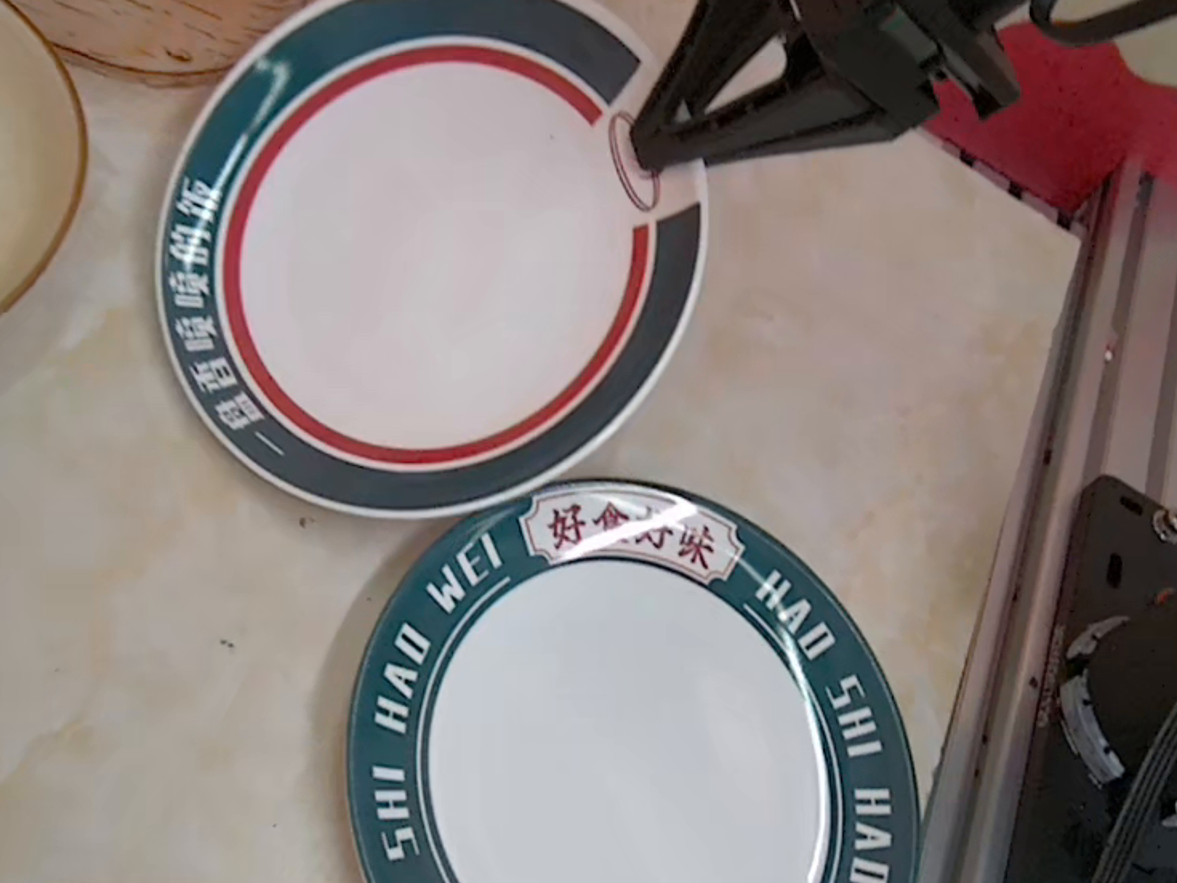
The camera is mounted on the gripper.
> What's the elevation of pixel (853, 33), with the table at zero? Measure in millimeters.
Roughly 158mm
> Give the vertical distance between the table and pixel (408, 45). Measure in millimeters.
Roughly 54mm
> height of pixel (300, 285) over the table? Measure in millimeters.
Roughly 16mm
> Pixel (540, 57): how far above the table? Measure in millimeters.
Roughly 63mm
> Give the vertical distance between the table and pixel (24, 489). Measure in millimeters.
Roughly 0mm
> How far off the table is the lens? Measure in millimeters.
Roughly 313mm
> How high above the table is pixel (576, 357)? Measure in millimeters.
Roughly 30mm
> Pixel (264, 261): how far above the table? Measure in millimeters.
Roughly 16mm
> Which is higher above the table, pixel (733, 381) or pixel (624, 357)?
Pixel (624, 357)
